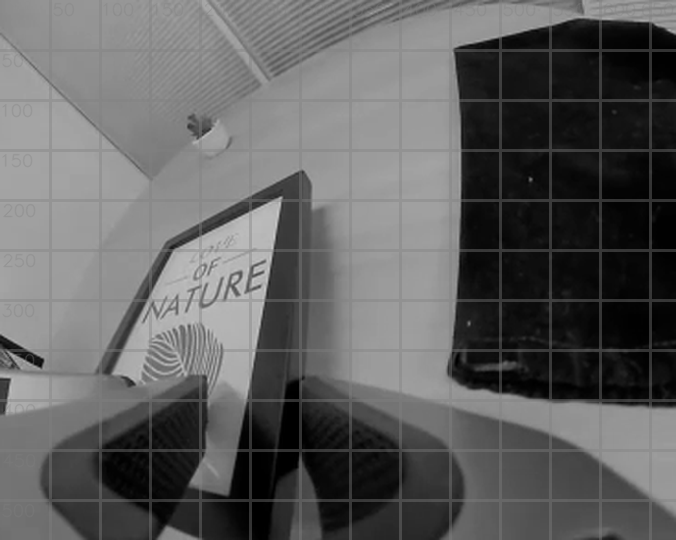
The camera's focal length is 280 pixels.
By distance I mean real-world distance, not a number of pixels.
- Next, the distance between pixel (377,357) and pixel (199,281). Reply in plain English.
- Pixel (377,357) and pixel (199,281) are 107 mm apart.
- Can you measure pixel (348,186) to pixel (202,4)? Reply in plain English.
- The segment joining pixel (348,186) and pixel (202,4) has a length of 994 mm.
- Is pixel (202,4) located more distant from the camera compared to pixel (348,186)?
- Yes
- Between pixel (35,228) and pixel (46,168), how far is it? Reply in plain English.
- Pixel (46,168) and pixel (35,228) sit about 359 mm from each other.
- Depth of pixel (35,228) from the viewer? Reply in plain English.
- The camera sees pixel (35,228) at a depth of 881 mm.
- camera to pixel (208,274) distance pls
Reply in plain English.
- The range from the camera to pixel (208,274) is 150 mm.
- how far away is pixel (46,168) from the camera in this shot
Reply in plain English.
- The distance from the camera to pixel (46,168) is 897 mm.
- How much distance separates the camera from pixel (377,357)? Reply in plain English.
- The distance between the lens and pixel (377,357) is 141 mm.
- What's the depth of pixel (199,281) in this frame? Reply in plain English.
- The estimated depth of pixel (199,281) from the camera is 149 mm.
